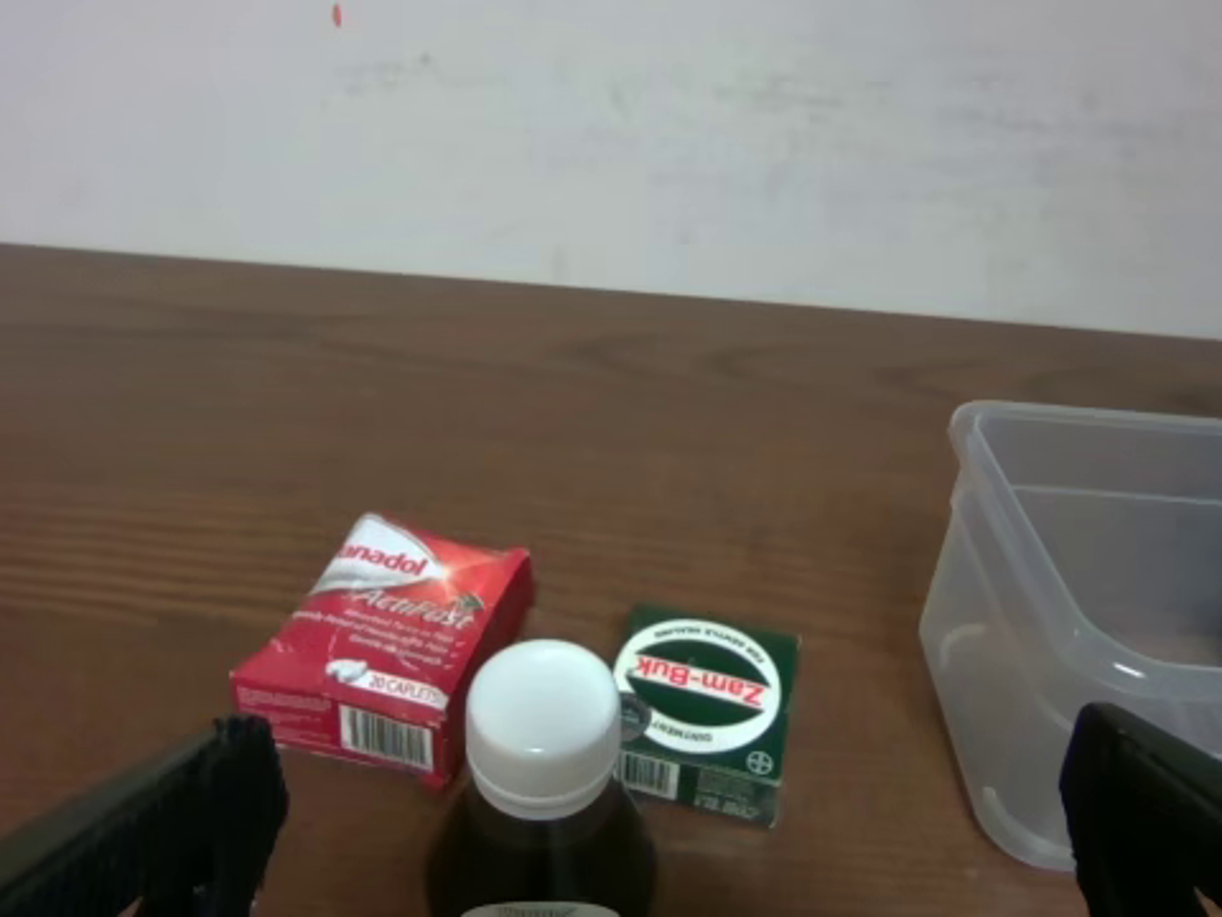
Q: In this image, which is closer: the white cap near <540, 704> or the red box near <355, 683>?
A: Closer: the white cap
Q: When you look at this picture and think about how far things are from the camera, which would you say is nearer, the dark bottle near <540, 852> or the green Zam-Buk box near <706, 671>?
A: The dark bottle, I think.
Q: Width of the white cap near <540, 704> please. (Unit: inches)
A: About 1.1 inches, judging by the image.
Q: So how far is the dark bottle near <540, 852> from the red box near <355, 683>, in inches?
A: My estimate is 4.5 inches.
